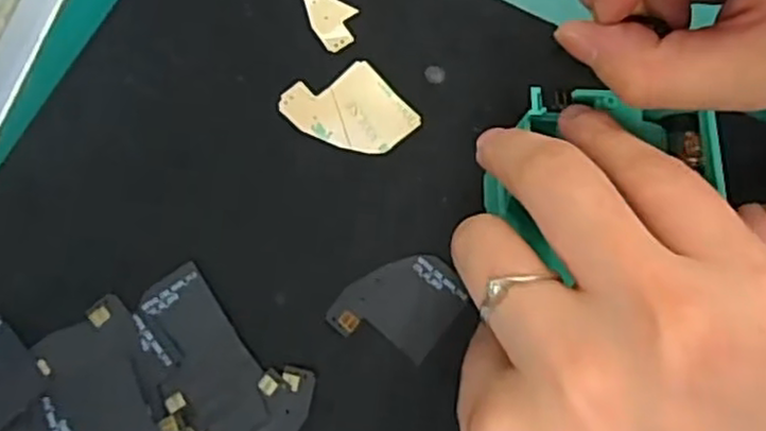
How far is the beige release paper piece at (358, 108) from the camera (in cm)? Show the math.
Opposite edges: (278, 103), (420, 123)
True size ≈ 4.8 cm
Size in the image = √((420 − 278)² + (123 − 103)²) = 143 px
Focal length ≈ 720 px
Depth = focal length × true size ÷ size in the image = 720 × 4.8 ÷ 143 = 24.2 cm
